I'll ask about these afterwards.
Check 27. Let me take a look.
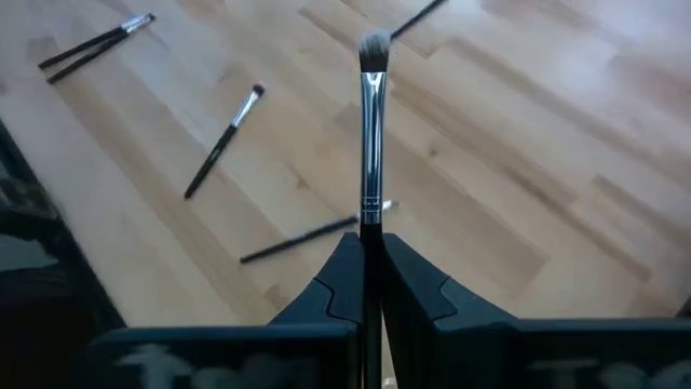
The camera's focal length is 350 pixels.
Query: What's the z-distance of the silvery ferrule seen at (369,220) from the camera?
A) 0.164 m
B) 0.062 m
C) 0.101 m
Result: C) 0.101 m
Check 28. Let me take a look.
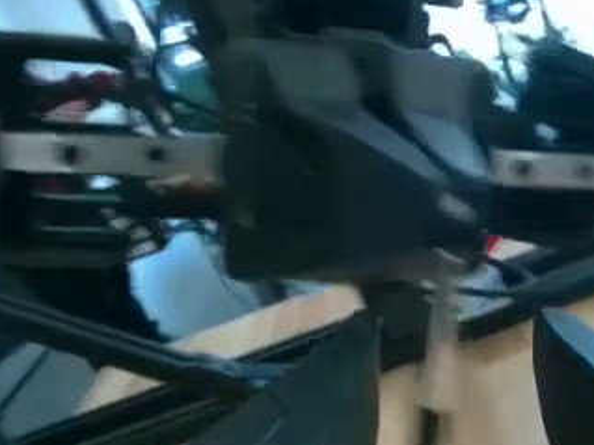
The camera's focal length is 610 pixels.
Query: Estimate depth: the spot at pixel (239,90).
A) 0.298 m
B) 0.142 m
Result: B) 0.142 m
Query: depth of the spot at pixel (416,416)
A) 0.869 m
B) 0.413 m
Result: B) 0.413 m
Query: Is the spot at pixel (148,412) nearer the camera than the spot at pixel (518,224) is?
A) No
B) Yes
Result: A) No
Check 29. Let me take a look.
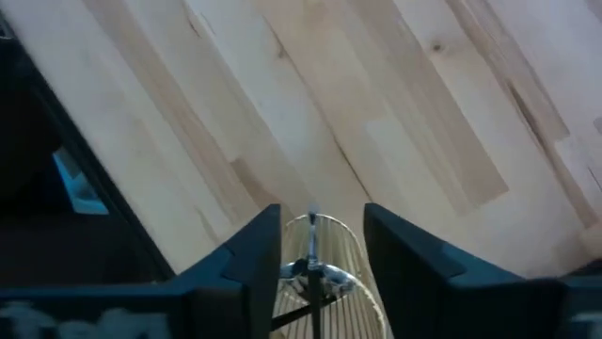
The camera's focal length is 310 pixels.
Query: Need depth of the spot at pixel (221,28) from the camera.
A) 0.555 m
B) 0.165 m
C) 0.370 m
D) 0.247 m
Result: D) 0.247 m
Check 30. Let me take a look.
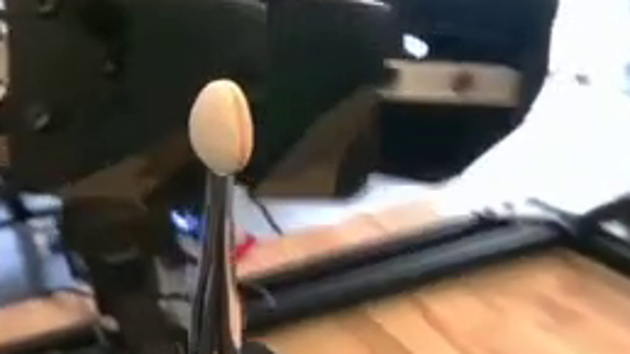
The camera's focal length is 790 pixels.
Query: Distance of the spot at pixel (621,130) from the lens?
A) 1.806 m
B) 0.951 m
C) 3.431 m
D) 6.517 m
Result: C) 3.431 m
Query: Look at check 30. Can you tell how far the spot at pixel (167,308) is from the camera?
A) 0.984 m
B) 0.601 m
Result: B) 0.601 m
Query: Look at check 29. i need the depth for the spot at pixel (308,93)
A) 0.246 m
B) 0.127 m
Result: A) 0.246 m
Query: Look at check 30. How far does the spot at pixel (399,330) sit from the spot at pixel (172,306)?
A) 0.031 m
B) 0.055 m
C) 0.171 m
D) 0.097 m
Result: C) 0.171 m
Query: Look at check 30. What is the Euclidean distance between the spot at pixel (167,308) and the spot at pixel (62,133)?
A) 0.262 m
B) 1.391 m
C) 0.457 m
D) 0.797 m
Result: C) 0.457 m
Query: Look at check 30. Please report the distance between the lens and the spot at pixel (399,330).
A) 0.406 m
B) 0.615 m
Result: B) 0.615 m
